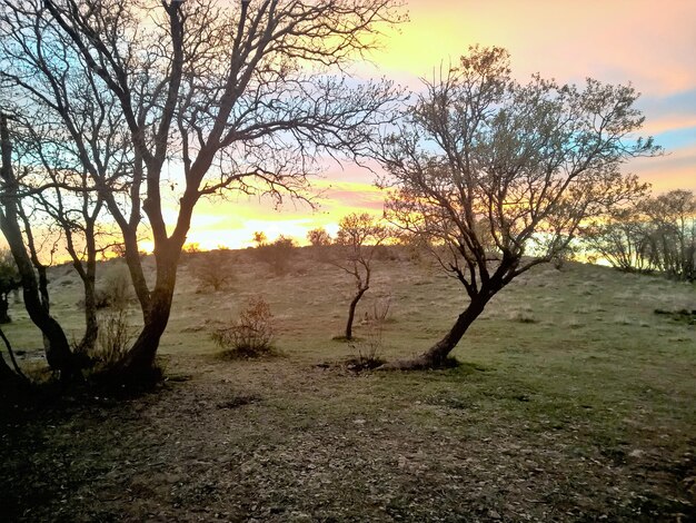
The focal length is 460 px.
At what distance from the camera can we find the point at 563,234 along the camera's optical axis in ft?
38.2

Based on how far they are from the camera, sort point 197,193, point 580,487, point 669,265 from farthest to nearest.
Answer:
1. point 669,265
2. point 197,193
3. point 580,487

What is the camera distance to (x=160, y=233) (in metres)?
9.74

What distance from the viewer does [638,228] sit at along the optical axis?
38406mm

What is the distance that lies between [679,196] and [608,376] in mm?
43602

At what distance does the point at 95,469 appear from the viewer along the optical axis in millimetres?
6047

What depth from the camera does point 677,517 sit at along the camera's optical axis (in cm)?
489

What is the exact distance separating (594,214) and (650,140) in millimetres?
2048

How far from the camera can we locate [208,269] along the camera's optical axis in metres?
43.5

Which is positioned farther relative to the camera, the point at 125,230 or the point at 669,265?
the point at 669,265

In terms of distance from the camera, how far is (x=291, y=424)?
7.85 m

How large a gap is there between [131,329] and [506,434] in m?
20.5

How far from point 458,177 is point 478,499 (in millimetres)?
7804

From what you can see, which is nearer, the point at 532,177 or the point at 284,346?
the point at 532,177

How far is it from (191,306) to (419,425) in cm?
3020

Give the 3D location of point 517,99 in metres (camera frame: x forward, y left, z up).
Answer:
(11.67, -4.28, 4.09)

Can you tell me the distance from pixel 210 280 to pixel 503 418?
3691 centimetres

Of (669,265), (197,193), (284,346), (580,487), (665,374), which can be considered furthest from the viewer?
(669,265)

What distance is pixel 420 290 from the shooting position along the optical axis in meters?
37.8

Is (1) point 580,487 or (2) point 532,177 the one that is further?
(2) point 532,177

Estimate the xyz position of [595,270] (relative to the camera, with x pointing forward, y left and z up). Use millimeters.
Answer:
(50500, -27044, -1033)

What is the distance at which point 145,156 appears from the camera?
8.80 m

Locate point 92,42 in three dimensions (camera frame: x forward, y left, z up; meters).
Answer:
(9.54, 5.27, 4.51)
